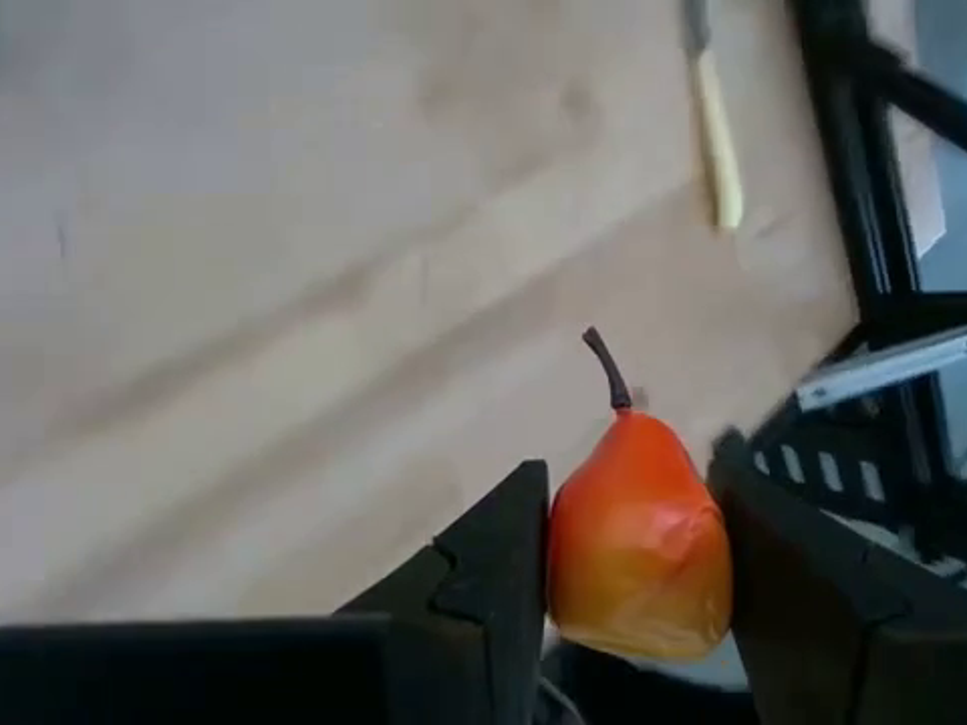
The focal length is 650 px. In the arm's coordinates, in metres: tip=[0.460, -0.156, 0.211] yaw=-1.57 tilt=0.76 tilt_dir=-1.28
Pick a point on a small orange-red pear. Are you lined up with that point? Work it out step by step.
Small orange-red pear: pixel (635, 542)
Where the gripper would land, going straight down: (245, 359)
Error right in the picture ≈ -0.016 m (as if seen from straight overhead; perspective puts the point's pixel right of the landing spot)
Error up in the picture ≈ -0.001 m
Picture right, in the arm's axes = (cos(yaw), sin(yaw)) = (cos(-1.57), sin(-1.57)) = (0.001, -1.000)
Picture up, in the arm's axes = (-sin(yaw), cos(yaw)) = (1.000, 0.001)
Move = error right × picture right + error up × picture up = -0.016 × (0.001, -1.000) + (-0.001) × (1.000, 0.001) = (-0.001, 0.016) m
New position = tip + move = (0.460, -0.156) + (-0.001, 0.016) = (0.459, -0.140) m
Distance to move = √((-0.001)² + 0.016²) = 0.016 m
Lined up (within 0.02 m)? 0.016 < 0.02, so yes
